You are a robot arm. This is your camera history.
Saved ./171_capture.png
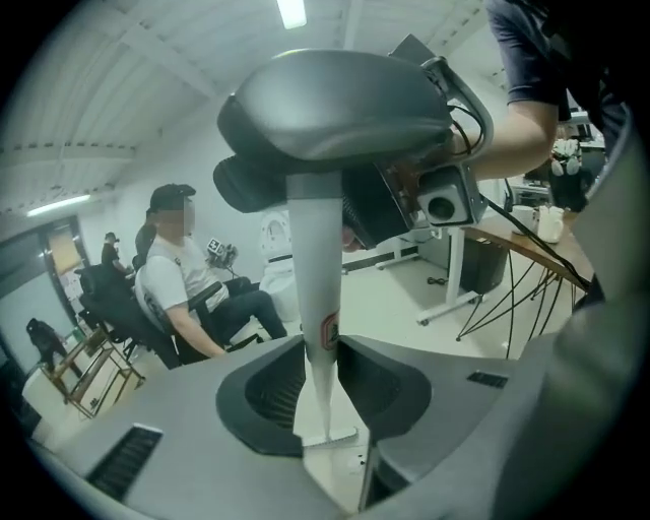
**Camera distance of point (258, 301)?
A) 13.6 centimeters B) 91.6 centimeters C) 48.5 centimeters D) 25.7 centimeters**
B

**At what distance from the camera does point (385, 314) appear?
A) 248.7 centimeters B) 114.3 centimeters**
B

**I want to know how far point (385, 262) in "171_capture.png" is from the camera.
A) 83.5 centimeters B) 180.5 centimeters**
B

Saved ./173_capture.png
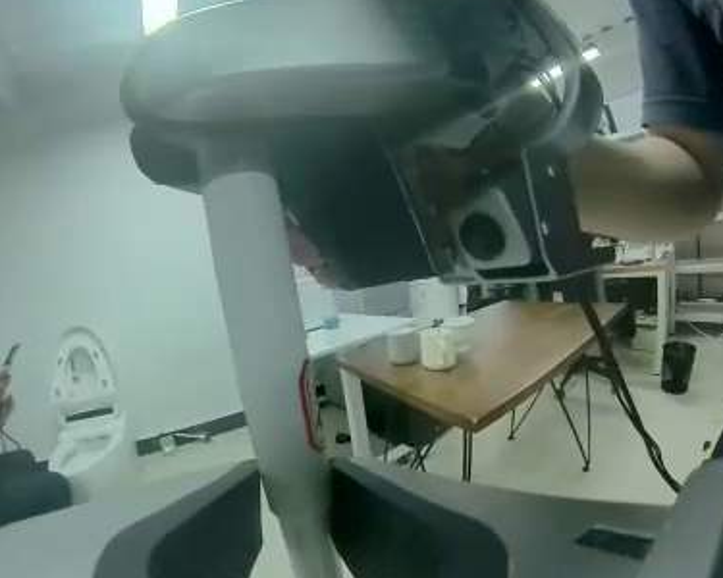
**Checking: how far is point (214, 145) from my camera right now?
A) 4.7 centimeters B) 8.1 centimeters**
B

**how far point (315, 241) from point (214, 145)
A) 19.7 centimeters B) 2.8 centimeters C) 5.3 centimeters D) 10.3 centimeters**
C

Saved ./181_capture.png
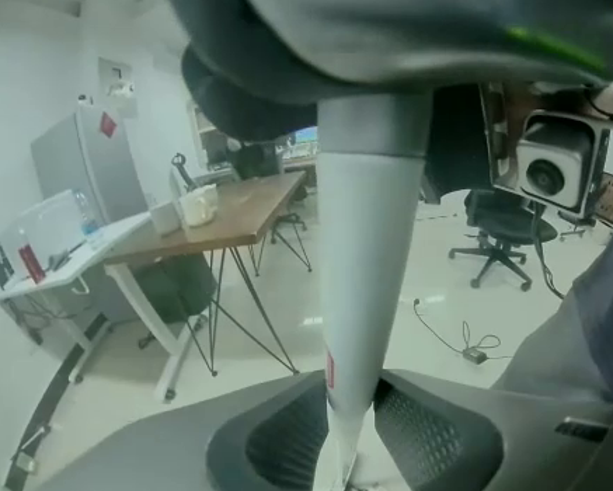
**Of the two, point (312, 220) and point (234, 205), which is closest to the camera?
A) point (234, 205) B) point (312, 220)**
A

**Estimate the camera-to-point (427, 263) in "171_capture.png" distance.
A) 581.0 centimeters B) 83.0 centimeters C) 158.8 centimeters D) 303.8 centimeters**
C

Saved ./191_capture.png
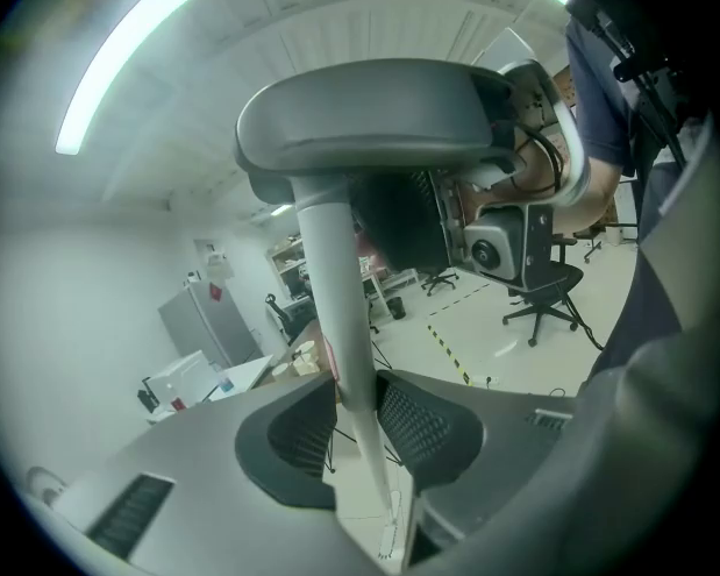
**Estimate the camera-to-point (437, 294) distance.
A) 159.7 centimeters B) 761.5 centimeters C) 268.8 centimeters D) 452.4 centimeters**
C

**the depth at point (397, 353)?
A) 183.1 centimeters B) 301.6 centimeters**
A

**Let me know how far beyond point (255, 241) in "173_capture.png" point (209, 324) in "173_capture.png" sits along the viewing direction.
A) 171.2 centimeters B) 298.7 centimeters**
A

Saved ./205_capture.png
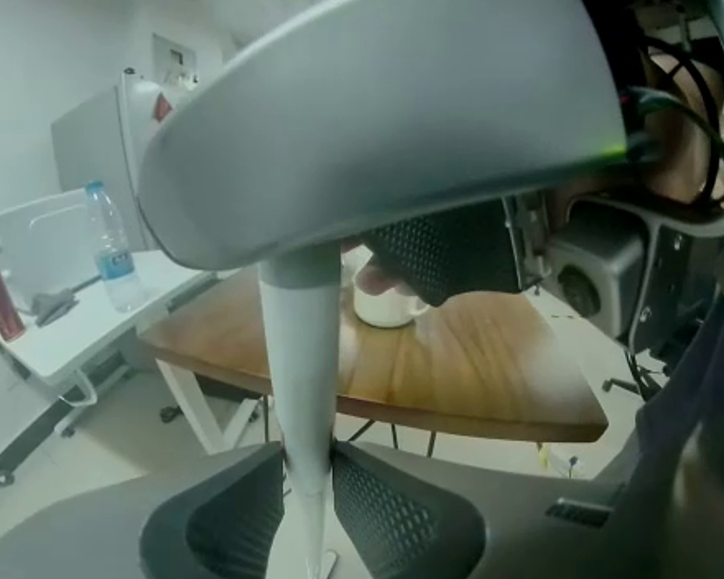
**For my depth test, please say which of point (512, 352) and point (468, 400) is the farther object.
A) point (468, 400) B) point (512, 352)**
B

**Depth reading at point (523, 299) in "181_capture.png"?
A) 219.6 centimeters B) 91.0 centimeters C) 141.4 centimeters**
B

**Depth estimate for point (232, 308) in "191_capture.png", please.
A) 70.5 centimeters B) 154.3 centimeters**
B

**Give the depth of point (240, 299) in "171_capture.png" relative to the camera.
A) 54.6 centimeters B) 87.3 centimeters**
B

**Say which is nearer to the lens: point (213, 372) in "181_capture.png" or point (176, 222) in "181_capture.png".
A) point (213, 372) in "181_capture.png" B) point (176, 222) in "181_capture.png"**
B

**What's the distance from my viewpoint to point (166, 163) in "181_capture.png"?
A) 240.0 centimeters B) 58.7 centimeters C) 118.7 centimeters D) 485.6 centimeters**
A

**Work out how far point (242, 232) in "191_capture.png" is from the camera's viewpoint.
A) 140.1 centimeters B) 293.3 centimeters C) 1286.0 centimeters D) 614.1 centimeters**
B

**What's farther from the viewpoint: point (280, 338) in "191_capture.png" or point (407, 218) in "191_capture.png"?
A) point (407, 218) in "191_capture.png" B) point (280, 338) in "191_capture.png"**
B

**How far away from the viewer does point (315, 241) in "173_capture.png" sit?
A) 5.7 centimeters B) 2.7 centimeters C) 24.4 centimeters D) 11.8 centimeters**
D

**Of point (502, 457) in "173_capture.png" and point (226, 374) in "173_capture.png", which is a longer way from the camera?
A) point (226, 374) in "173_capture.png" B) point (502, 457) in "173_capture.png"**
A

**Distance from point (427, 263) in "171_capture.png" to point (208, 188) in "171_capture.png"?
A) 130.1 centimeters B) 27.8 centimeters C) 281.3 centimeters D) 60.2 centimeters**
C

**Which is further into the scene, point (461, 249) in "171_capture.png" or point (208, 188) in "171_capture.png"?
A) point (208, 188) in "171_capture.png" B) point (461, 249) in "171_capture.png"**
A

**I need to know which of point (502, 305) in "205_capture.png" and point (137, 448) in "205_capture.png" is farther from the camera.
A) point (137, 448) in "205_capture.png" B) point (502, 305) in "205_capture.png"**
A

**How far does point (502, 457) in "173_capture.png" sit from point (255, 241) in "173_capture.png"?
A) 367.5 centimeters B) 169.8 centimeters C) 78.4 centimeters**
B

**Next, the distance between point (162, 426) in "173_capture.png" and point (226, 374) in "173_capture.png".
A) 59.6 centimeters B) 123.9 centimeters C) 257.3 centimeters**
A

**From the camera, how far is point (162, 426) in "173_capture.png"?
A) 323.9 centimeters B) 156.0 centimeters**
B

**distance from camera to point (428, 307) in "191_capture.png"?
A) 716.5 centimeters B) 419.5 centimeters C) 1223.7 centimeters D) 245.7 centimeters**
D

